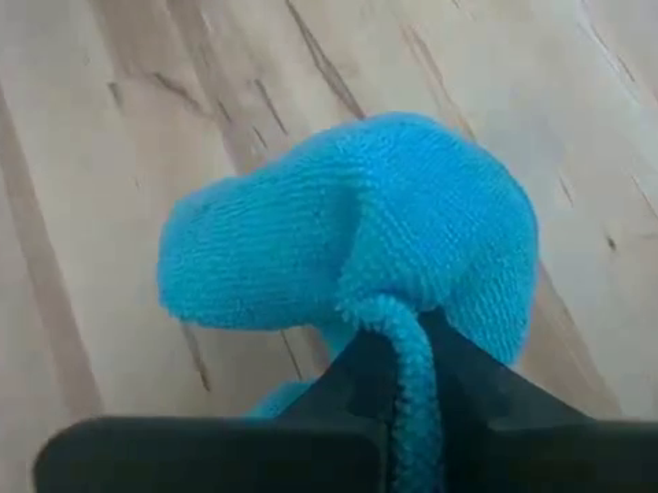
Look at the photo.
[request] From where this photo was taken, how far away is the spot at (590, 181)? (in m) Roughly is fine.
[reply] 0.25 m
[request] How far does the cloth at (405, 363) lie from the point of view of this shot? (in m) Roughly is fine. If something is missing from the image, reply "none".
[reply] 0.08 m
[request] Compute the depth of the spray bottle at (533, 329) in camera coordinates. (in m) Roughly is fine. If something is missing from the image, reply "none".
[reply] none
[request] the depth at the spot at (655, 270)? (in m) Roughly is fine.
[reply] 0.24 m
